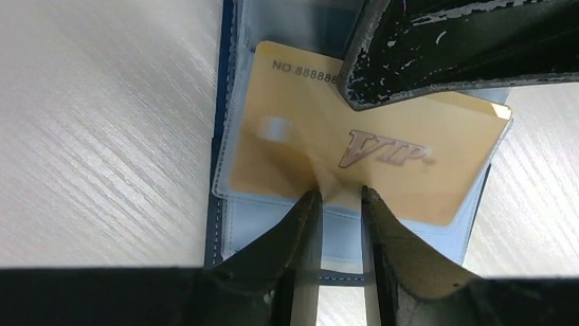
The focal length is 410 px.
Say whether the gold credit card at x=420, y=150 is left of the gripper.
No
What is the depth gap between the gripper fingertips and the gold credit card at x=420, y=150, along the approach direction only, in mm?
About 10 mm.
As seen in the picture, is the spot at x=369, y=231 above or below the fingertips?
Below.
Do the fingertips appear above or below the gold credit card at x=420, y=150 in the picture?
Below.
